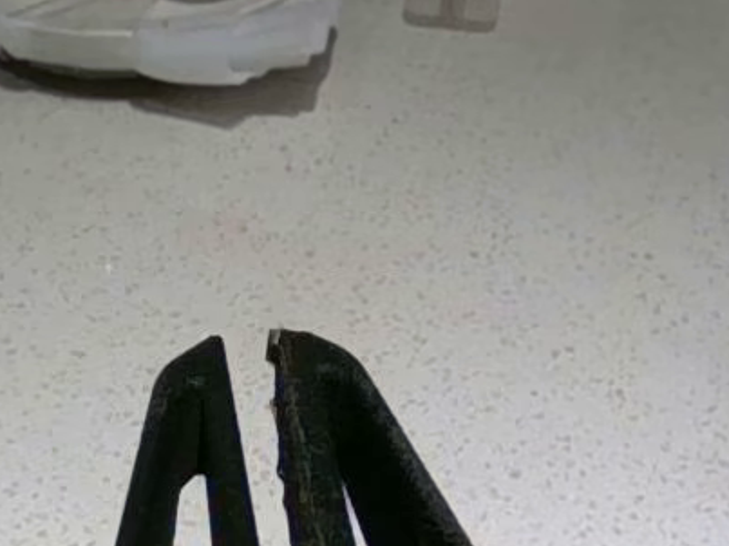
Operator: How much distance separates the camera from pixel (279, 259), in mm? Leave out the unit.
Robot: 464
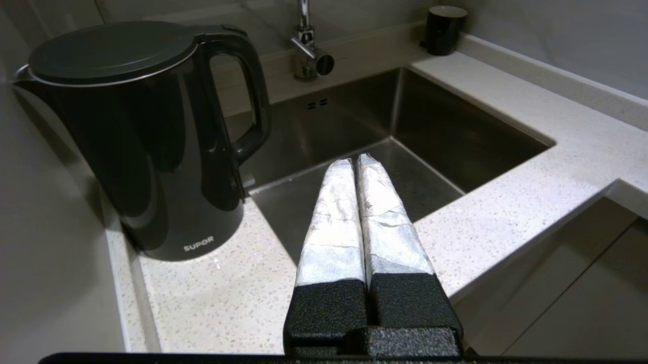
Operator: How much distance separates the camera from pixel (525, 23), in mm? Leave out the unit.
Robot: 702
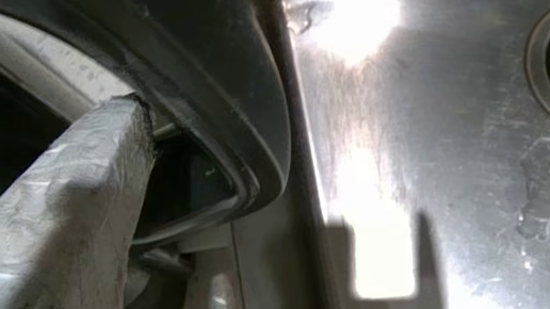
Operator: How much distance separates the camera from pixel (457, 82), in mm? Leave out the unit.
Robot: 506
